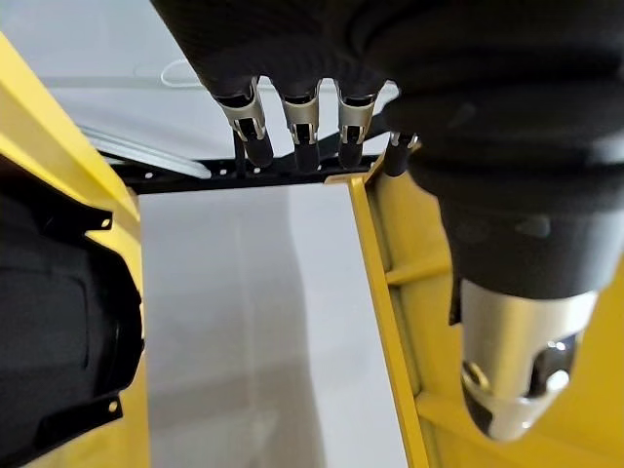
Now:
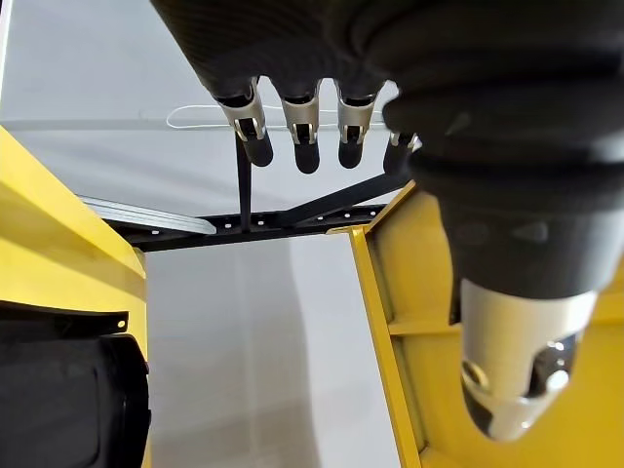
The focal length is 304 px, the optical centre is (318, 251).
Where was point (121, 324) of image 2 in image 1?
[105, 223]
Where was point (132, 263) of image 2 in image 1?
[124, 200]
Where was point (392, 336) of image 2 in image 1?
[390, 287]
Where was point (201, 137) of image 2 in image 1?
[198, 97]
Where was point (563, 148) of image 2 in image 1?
on the gripper
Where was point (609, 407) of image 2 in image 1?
[611, 319]
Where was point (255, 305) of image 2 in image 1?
[254, 267]
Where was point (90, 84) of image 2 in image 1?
[85, 40]
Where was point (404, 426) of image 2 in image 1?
[399, 371]
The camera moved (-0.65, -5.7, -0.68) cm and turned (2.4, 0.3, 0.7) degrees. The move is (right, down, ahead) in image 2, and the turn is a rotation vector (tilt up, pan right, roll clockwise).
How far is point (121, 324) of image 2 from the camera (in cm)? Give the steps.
In image 1: (105, 223)
Lens distortion: small
Corrected for the turn = (105, 223) rotated by (-2.4, -0.3, -0.7) degrees = (103, 238)
Disparity in y = 238 − 324 = -86 px
Pixels from centre = 238 − 251 = -13 px
Depth = (focal length × move down − pixels from centre × move ahead) ÷ disparity = (304 × (-5.7) − (-13) × (-0.68)) ÷ (-86) = (-1732.8 − 8.84) ÷ (-86) = -1741.64 ÷ (-86) = 20.3 cm
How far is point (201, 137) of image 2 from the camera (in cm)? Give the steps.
In image 1: (198, 97)
Lens distortion: small
Corrected for the turn = (198, 97) rotated by (-2.4, -0.3, -0.7) degrees = (197, 114)
Disparity in y = 114 − 137 = -23 px
Pixels from centre = 114 − 251 = -137 px
Depth = (focal length × move down − pixels from centre × move ahead) ÷ disparity = (304 × (-5.7) − (-137) × (-0.68)) ÷ (-23) = (-1732.8 − 93.16) ÷ (-23) = -1825.96 ÷ (-23) = 79.4 cm
